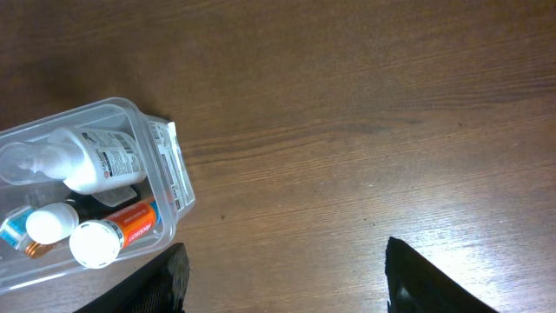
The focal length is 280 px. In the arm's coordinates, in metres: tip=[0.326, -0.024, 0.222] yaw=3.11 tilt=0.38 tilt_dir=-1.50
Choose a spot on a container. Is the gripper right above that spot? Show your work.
Container: at (113, 114)
Going straight down, the gripper lands at: (284, 175)
Error right in the picture ≈ -0.145 m
Error up in the picture ≈ 0.061 m
Picture right, in the arm's axes = (cos(yaw), sin(yaw)) = (cos(3.11), sin(3.11)) = (-1.000, 0.032)
Picture up, in the arm's axes = (-sin(yaw), cos(yaw)) = (-0.032, -1.000)
Move = error right × picture right + error up × picture up = -0.145 × (-1.000, 0.032) + 0.061 × (-0.032, -1.000) = (0.143, -0.066) m
New position = tip + move = (0.326, -0.024) + (0.143, -0.066) = (0.469, -0.090) m
Length of the move = √(0.143² + (-0.066)²) = 0.157 m
Lined up (within 0.02 m)? 0.157 ≥ 0.02, so no
